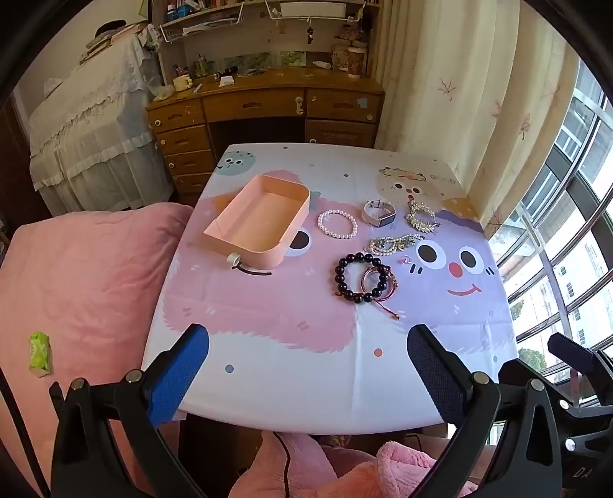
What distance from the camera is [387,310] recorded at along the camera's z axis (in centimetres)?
34.7

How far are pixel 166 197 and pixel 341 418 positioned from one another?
62.48 inches

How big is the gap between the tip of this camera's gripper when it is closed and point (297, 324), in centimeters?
21.6

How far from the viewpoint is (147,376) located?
0.212 ft

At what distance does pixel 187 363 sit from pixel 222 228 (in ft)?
1.168

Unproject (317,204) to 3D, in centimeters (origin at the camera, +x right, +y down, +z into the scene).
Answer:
(2.6, -11.3, 47.2)

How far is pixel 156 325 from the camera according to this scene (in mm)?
328

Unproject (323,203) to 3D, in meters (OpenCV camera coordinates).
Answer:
(0.037, -0.114, 0.472)

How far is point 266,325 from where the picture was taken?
1.104 feet

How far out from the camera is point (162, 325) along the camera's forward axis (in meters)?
0.329

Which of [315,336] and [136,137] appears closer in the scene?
[315,336]

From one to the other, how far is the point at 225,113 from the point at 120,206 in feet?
3.408

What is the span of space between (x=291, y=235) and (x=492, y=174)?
0.463 meters

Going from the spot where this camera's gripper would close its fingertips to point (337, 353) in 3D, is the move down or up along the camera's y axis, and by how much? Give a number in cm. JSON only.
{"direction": "down", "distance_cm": 9.7}

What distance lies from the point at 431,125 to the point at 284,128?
2.356 ft

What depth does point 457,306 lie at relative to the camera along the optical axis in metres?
0.346

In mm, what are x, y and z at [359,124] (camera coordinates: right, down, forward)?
(257, -641, 963)

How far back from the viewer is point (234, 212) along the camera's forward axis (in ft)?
1.416

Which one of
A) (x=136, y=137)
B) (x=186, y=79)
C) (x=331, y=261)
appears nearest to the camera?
(x=331, y=261)

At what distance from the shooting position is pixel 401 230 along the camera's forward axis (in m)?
0.437

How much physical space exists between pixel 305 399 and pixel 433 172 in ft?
2.049

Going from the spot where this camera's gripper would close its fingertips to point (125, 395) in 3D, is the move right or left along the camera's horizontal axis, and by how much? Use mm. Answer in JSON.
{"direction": "left", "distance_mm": 61}

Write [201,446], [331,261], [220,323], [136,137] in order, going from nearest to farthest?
[220,323]
[331,261]
[201,446]
[136,137]

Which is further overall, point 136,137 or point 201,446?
point 136,137

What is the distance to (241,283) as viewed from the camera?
0.374 meters

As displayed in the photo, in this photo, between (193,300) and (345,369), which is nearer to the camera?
(345,369)

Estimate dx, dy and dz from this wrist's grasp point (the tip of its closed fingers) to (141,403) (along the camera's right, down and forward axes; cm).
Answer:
(-5.3, 1.1, -7.9)
